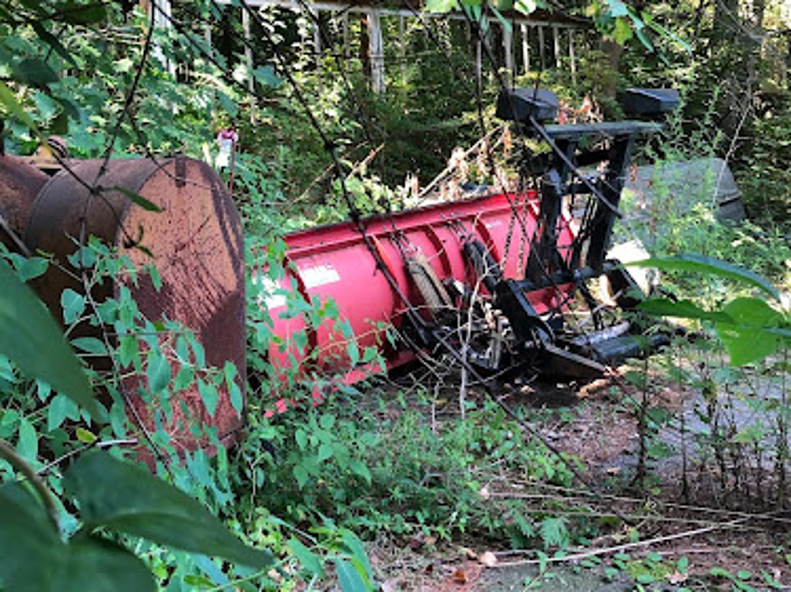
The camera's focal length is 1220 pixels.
<question>What's the real length of the green leaf at pixel (150, 510), longest dimension? Roughly is fine.</question>
<answer>4 in</answer>
